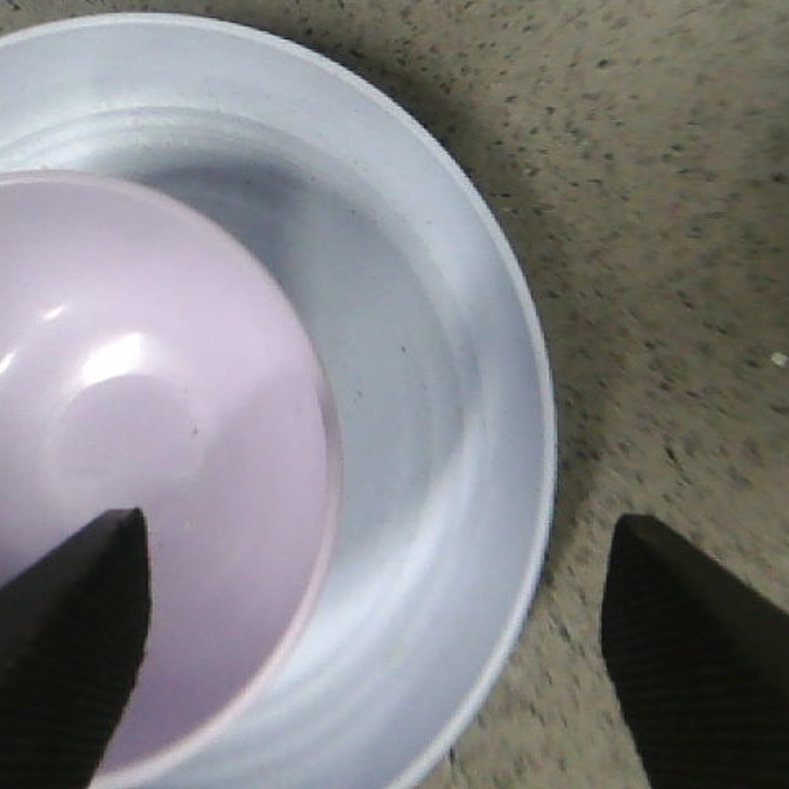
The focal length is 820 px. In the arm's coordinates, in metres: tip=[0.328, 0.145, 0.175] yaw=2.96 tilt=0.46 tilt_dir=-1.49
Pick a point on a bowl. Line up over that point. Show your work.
Bowl: pixel (79, 352)
Where the gripper would land: (424, 509)
Error right in the image: about -0.096 m
Error up in the image: about 0.039 m
Image right, in the arm's axes = (cos(yaw), sin(yaw)) = (cos(2.96), sin(2.96)) = (-0.984, 0.181)
Image up, in the arm's axes = (-sin(yaw), cos(yaw)) = (-0.181, -0.984)
Move = error right * image right + error up * image up = -0.096 * (-0.984, 0.181) + 0.039 * (-0.181, -0.984) = (0.087, -0.056) m
Target = tip + move = (0.328, 0.145) + (0.087, -0.056) = (0.415, 0.089) m
Distance to move = sqrt(0.087^2 + (-0.056)^2) = 0.103 m
Lined up to begin with (within 0.02 m)? 0.103 >= 0.02, so no
